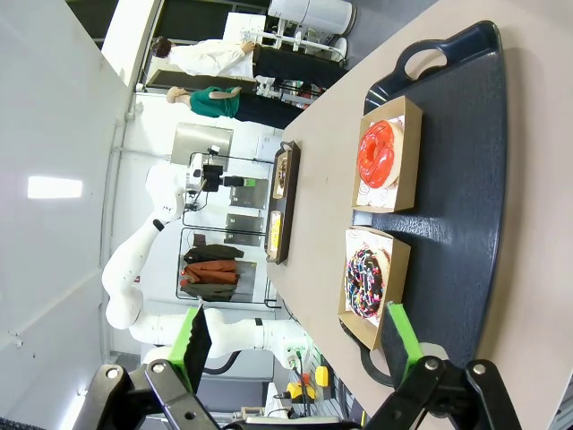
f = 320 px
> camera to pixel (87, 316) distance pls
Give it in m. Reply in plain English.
The camera is separated from pixel (87, 316) by 3.439 meters.
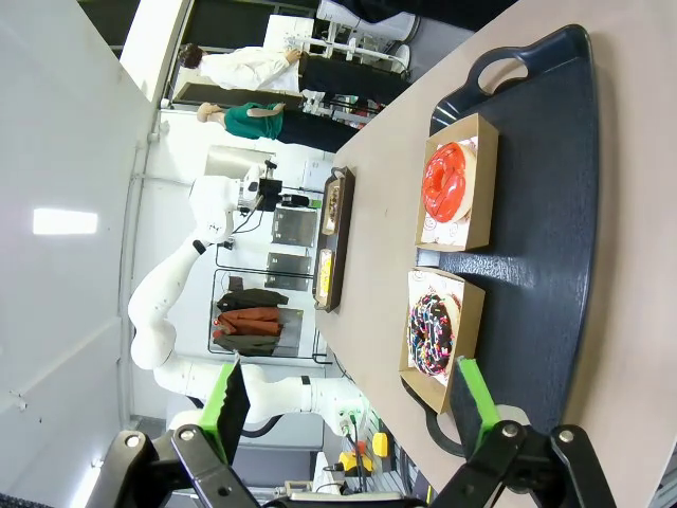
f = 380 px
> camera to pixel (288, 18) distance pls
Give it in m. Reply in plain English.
The camera is separated from pixel (288, 18) by 2.899 meters.
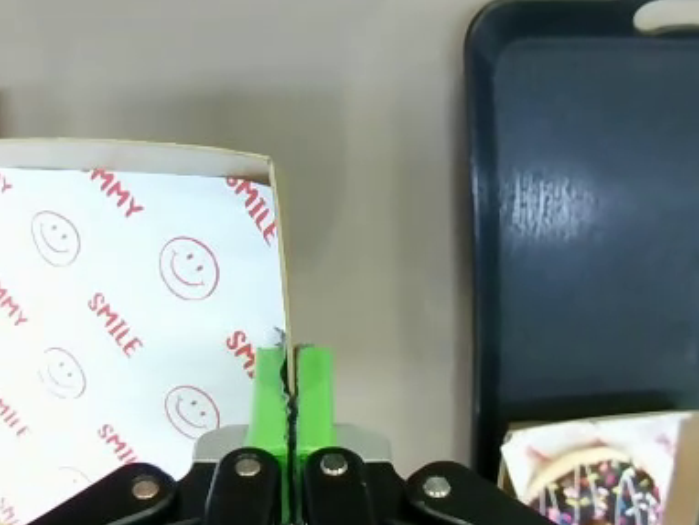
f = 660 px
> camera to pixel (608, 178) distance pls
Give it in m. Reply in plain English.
The camera is separated from pixel (608, 178) by 0.352 meters.
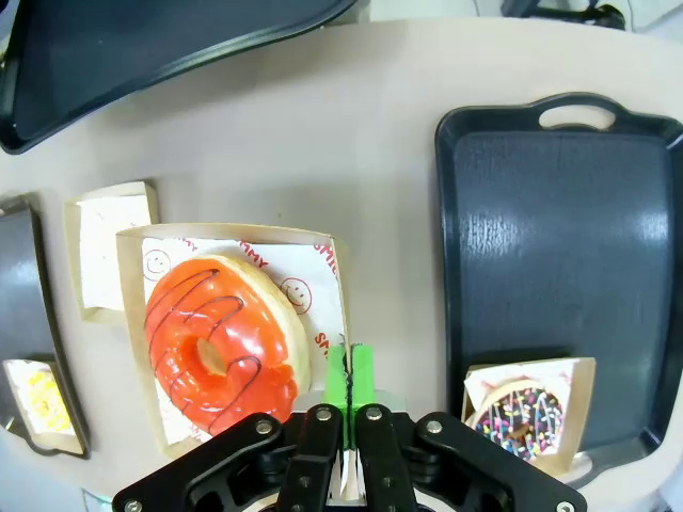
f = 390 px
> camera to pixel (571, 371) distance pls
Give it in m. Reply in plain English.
The camera is separated from pixel (571, 371) by 0.315 meters.
